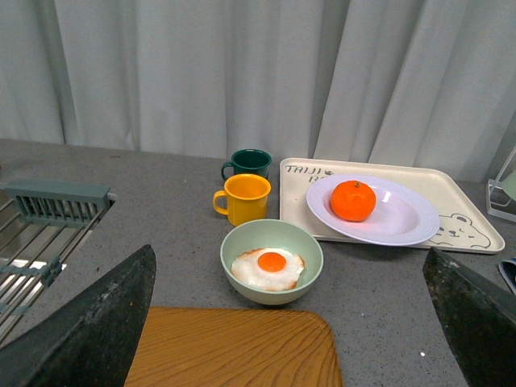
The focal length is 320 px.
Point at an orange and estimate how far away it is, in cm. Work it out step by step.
Position in the image: (354, 201)
Edge pixels: (332, 191), (373, 211)
Apparent size = √((373 - 332)² + (211 - 191)²) = 46 px
Physical size ≈ 7.6 cm
Distance from the camera = focal length · physical size / apparent size = 320 · 7.6 / 46 = 52.9 cm
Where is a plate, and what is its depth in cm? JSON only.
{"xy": [403, 218], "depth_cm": 59.1}
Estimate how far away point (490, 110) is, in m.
0.631
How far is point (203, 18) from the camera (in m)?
0.594
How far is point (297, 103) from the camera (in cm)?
66.8
